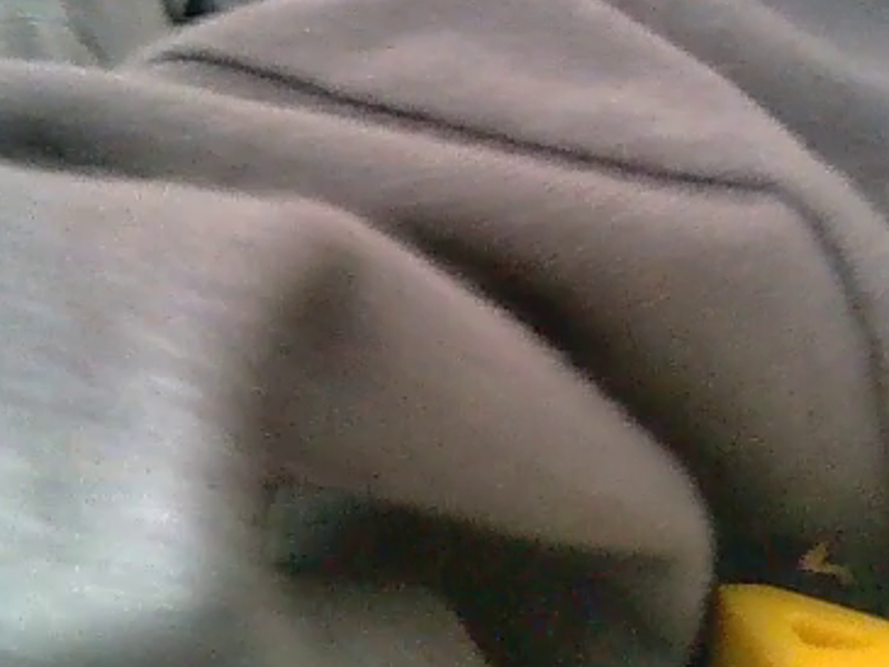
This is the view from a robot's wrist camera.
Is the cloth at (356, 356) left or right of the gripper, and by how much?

left: 0.4 inches

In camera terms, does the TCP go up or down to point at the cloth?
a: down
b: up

b

